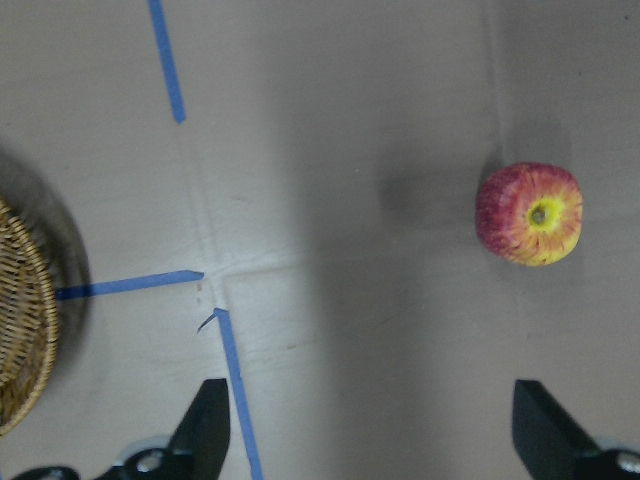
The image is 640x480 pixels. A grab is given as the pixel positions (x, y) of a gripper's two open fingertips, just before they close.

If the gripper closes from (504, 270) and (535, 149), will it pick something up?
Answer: Yes

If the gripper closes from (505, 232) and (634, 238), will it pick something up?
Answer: No

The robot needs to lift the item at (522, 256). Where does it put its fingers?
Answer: [[494, 270], [548, 148]]

